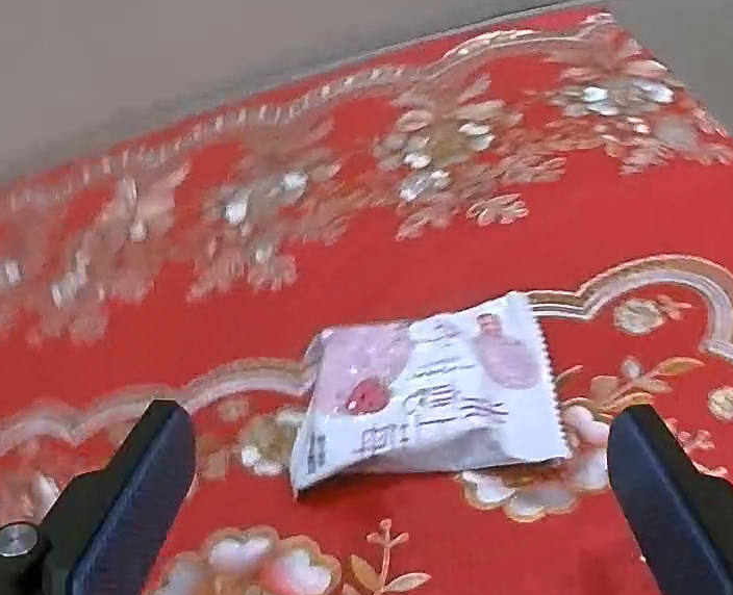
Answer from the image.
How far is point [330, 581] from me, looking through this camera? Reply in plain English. The estimated depth of point [330, 581] from the camera is 0.167m.
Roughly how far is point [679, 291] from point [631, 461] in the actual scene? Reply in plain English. The vector from point [679, 291] to point [631, 461] has a length of 0.120m.
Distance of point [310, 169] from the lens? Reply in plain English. Relative to the camera, point [310, 169] sits at a depth of 0.359m.
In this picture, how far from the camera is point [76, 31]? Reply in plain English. Point [76, 31] has a depth from the camera of 0.473m.
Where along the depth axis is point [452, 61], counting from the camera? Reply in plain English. Relative to the camera, point [452, 61] sits at a depth of 0.419m.
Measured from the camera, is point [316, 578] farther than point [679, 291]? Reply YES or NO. NO
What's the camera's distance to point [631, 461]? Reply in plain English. The depth of point [631, 461] is 0.103m.
